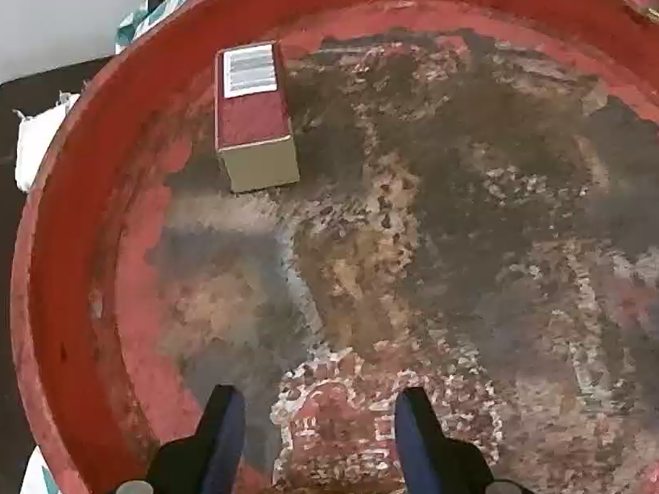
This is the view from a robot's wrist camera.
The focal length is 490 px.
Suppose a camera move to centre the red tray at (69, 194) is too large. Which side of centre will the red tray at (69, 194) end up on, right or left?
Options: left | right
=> right
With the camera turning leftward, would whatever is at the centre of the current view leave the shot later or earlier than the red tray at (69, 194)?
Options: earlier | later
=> earlier
